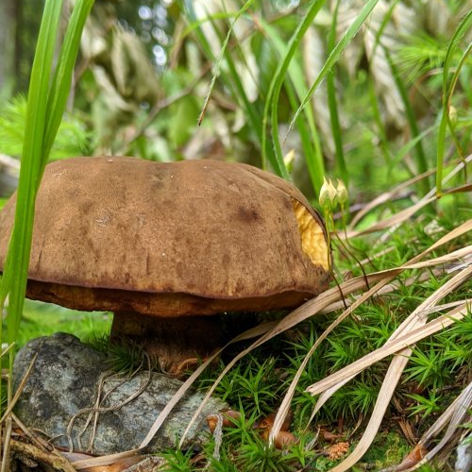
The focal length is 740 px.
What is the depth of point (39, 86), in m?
0.21
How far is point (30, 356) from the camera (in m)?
0.27
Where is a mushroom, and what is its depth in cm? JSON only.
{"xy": [171, 247], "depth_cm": 23.0}
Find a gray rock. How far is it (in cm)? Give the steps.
Position in the image: (79, 393)
Endpoints: (13, 372), (206, 429)
Size in pixels = sqrt((206 - 13)^2 + (429 - 372)^2) = 201 px
True size: about 7.0 cm
Distance = focal length * true size / size in pixels = 740 * 7.0 / 201 = 25.8 cm
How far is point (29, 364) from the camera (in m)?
0.27
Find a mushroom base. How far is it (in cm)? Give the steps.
Position in the image: (170, 337)
Endpoints: (110, 330), (225, 343)
Size in pixels = sqrt((225 - 110)^2 + (343 - 330)^2) = 116 px
True size: about 4.3 cm
Distance = focal length * true size / size in pixels = 740 * 4.3 / 116 = 27.4 cm
